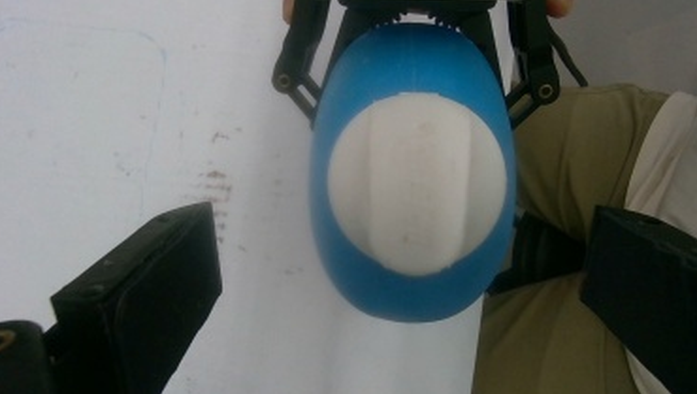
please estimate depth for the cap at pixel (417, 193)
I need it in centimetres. 8.1
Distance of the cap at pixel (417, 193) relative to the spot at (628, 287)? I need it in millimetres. 45
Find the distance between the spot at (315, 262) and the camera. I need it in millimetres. 349
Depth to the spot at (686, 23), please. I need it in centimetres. 102.5
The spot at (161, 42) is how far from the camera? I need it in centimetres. 37.0
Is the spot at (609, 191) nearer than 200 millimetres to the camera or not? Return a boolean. false
